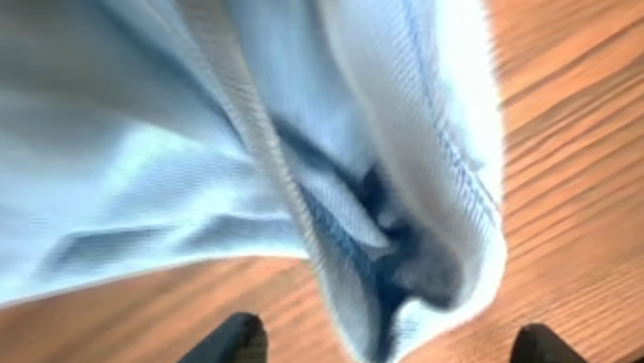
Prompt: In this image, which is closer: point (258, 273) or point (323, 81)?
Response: point (323, 81)

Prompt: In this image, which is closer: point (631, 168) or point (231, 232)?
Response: point (231, 232)

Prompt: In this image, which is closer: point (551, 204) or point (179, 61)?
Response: point (179, 61)

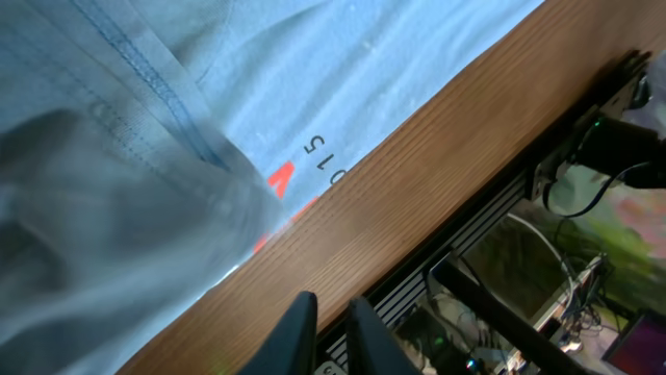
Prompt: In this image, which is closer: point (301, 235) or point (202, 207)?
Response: point (202, 207)

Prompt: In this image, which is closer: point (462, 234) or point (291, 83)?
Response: point (291, 83)

